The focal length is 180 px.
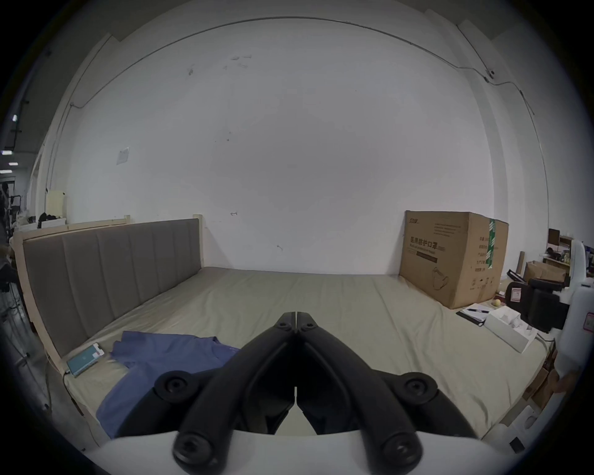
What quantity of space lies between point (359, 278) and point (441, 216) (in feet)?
2.14

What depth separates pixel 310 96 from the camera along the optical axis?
41.14 inches

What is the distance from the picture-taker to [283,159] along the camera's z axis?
1.12m

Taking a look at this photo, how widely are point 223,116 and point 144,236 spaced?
1.04 m

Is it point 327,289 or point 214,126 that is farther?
point 214,126

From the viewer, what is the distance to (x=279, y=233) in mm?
1183

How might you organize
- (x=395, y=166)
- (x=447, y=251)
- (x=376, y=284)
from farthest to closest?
(x=395, y=166) > (x=376, y=284) > (x=447, y=251)

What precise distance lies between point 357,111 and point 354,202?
0.72 meters

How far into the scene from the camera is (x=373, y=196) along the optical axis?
1.15 m

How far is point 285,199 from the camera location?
1155 mm

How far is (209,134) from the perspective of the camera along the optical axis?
1072 millimetres

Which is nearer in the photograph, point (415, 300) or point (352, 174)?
point (415, 300)

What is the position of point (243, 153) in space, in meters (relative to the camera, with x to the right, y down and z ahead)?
(-0.377, -0.598, 1.106)

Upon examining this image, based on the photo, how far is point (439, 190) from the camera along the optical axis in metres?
1.13

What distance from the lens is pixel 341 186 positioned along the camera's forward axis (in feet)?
3.75

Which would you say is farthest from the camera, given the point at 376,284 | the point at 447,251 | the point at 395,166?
the point at 395,166

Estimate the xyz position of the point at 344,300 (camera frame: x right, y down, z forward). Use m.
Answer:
(0.226, 0.299, 0.799)

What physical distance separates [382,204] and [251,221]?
3.051 ft

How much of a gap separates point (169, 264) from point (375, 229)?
1329 millimetres

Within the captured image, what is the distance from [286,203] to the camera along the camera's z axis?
1.16m

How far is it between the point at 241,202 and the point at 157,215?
776 mm

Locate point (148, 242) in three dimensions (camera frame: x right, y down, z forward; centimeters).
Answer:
(-68.6, 2.0, 62.5)

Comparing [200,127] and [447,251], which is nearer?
[447,251]
